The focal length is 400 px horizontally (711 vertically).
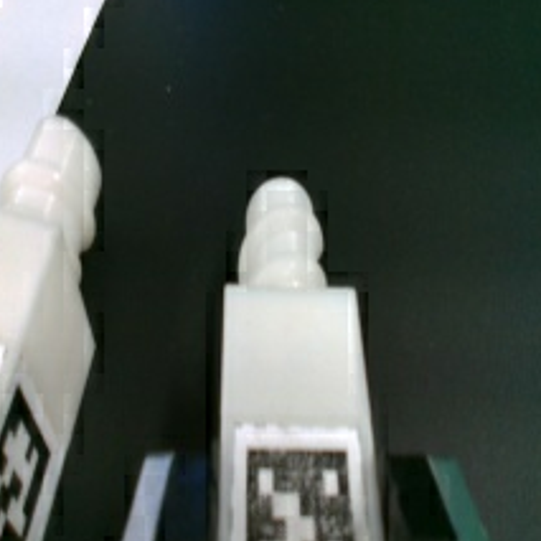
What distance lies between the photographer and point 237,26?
6.86 inches

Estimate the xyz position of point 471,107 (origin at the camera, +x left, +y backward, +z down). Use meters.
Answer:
(-0.083, -0.167, -0.038)

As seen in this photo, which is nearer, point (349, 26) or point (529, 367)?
point (529, 367)

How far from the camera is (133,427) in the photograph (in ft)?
0.35

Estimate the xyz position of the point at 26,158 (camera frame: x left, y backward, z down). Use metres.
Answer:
(0.065, -0.107, -0.017)

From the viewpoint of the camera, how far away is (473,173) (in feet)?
0.50

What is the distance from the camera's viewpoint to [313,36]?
176 mm

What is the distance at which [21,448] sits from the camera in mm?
85

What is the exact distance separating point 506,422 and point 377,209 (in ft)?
0.18

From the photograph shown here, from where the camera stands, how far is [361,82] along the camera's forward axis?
16.7 centimetres

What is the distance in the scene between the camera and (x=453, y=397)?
11.8 centimetres

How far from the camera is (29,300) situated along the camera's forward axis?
0.09 meters

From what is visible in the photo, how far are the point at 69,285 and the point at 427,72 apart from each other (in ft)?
0.48

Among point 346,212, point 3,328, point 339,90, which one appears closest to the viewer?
point 3,328

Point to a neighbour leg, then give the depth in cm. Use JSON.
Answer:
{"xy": [46, 267], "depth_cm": 8.8}

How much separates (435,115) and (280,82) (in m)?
0.06

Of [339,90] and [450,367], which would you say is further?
[339,90]

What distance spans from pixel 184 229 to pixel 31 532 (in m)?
0.06
